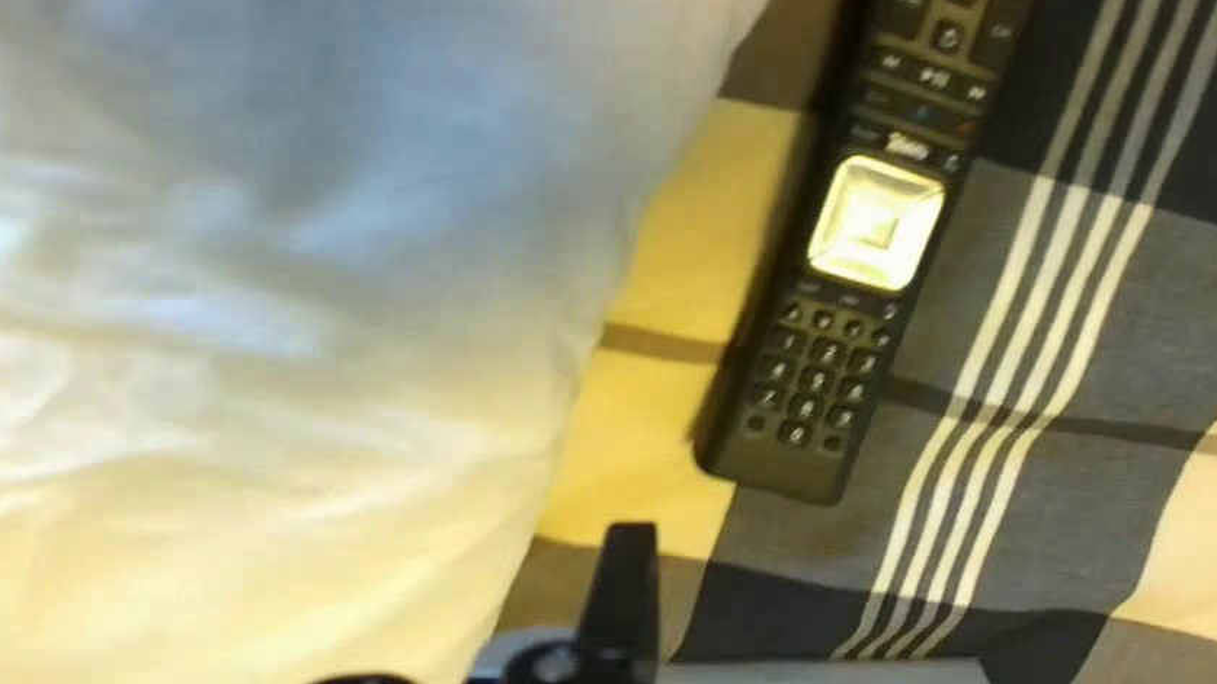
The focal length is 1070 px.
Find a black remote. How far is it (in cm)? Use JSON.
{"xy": [812, 358], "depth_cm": 32.3}
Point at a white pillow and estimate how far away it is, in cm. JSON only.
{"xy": [230, 169], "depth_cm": 22.7}
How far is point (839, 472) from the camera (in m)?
0.346
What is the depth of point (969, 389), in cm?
35.1
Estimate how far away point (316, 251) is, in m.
0.241
